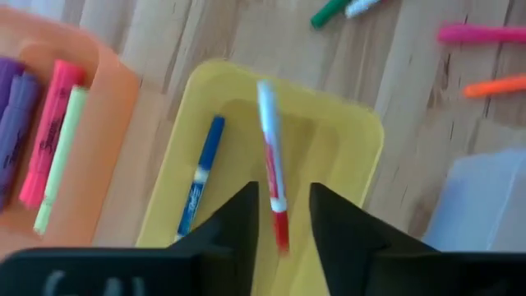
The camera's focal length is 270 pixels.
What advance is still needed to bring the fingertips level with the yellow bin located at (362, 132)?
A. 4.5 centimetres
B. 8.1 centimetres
B.
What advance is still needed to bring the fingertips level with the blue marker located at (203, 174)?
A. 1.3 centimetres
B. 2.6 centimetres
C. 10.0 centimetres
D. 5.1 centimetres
C.
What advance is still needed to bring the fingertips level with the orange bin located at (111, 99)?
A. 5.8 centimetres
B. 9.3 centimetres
B.
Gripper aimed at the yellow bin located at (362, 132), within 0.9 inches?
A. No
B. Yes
A.
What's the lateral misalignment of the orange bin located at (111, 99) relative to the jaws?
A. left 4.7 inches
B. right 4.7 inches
A.
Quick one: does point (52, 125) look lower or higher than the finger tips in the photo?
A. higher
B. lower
A.
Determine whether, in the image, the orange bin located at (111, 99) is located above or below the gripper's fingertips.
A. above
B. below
A.
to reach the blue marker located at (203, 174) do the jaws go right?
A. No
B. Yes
A.
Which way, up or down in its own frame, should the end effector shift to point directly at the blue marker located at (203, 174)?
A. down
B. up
A.
